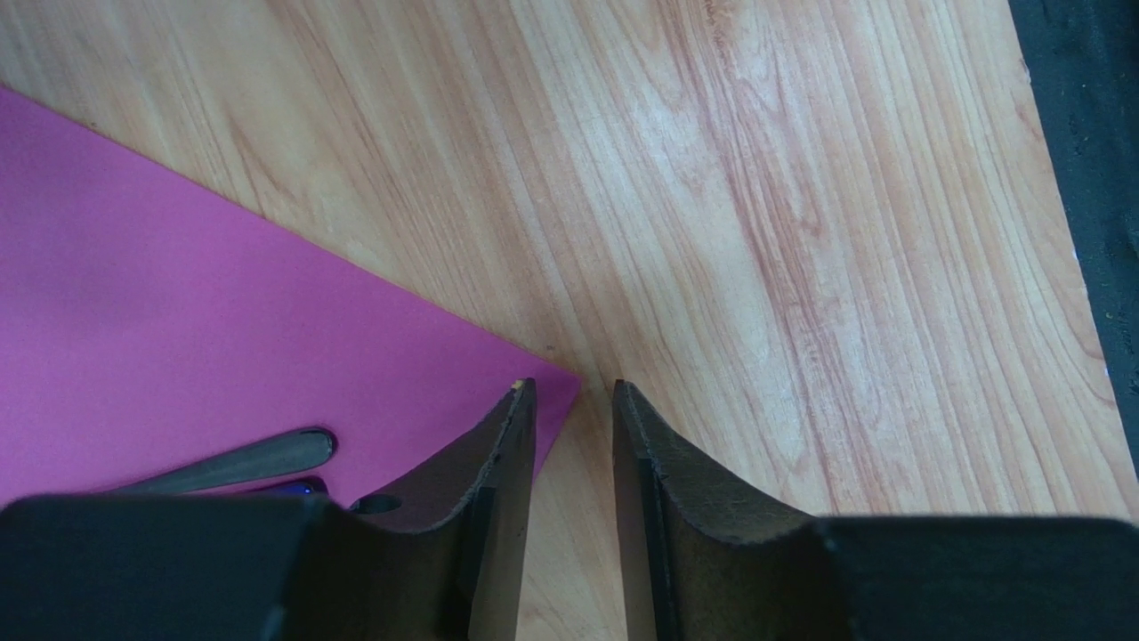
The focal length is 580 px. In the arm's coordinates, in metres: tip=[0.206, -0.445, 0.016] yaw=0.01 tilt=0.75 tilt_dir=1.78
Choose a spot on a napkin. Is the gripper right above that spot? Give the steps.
Napkin: pixel (200, 308)
Going straight down, the gripper lands at: (578, 395)
Error right in the picture: about -0.111 m
Error up in the picture: about 0.021 m
Picture right, in the arm's axes = (cos(yaw), sin(yaw)) = (cos(0.01), sin(0.01)) = (1.000, 0.010)
Picture up, in the arm's axes = (-sin(yaw), cos(yaw)) = (-0.010, 1.000)
Move = error right * picture right + error up * picture up = -0.111 * (1.000, 0.010) + 0.021 * (-0.010, 1.000) = (-0.111, 0.020) m
Goal = tip + move = (0.206, -0.445) + (-0.111, 0.020) = (0.095, -0.425) m
Distance to move = sqrt((-0.111)^2 + 0.020^2) = 0.113 m
Lined up (within 0.02 m)? 0.113 >= 0.02, so no
